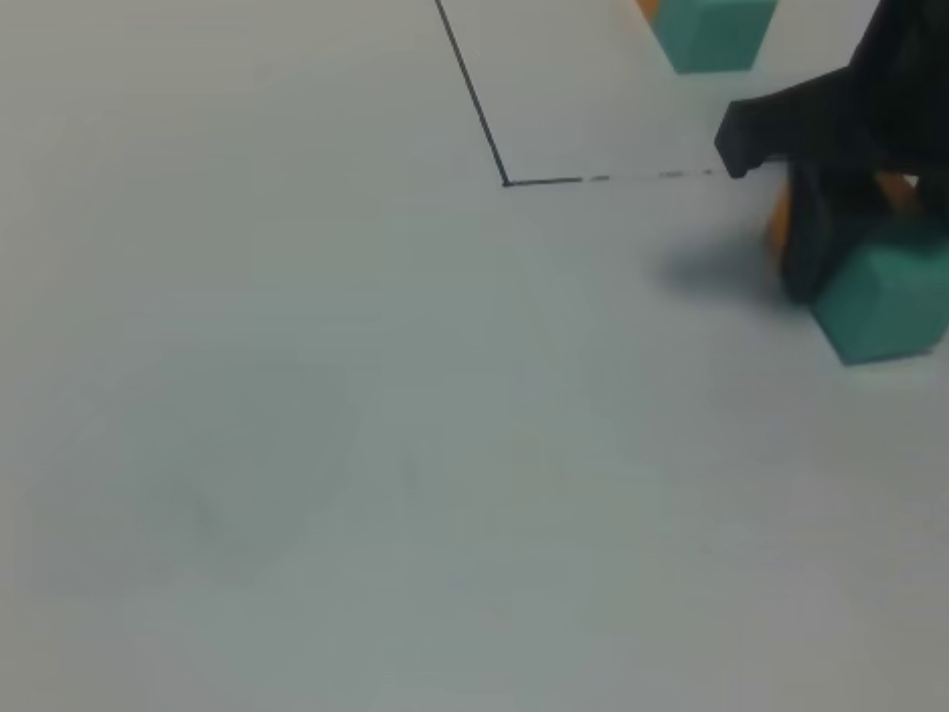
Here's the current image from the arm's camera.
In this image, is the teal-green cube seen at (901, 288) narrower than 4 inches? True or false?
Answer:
true
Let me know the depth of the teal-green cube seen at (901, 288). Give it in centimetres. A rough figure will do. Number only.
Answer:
46
